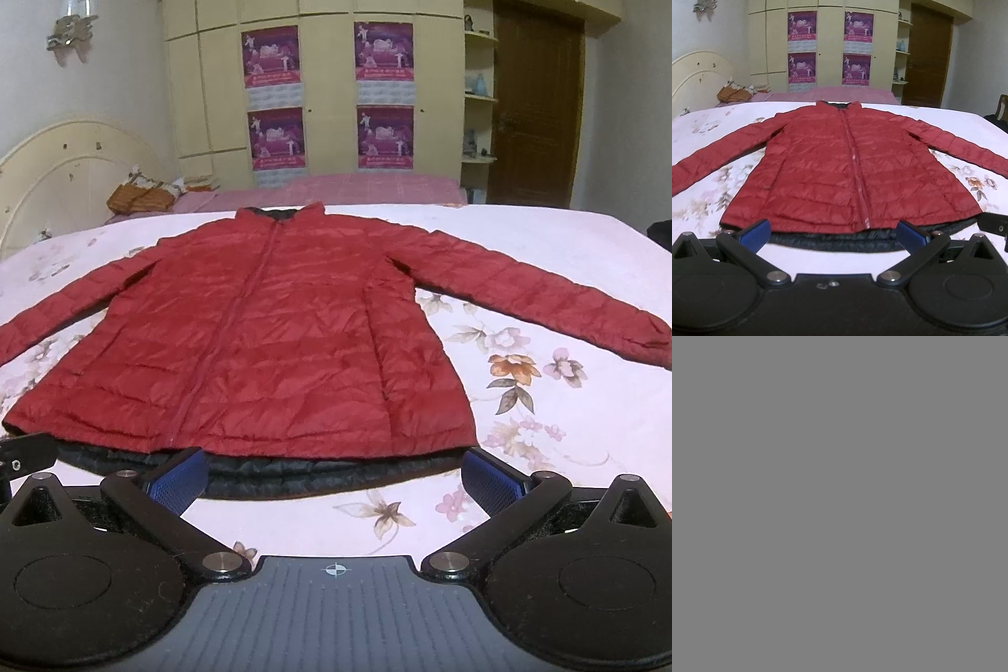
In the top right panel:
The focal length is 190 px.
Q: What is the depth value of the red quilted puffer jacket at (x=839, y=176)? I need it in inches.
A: about 15.2 inches
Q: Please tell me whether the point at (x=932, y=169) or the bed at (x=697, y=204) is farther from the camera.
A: the point at (x=932, y=169)
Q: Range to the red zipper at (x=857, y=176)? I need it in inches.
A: about 15.2 inches
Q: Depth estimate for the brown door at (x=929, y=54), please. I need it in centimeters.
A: about 246.8 centimeters
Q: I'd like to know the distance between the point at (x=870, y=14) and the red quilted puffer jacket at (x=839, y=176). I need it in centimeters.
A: about 258.6 centimeters
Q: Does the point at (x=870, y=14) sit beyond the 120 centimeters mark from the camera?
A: yes
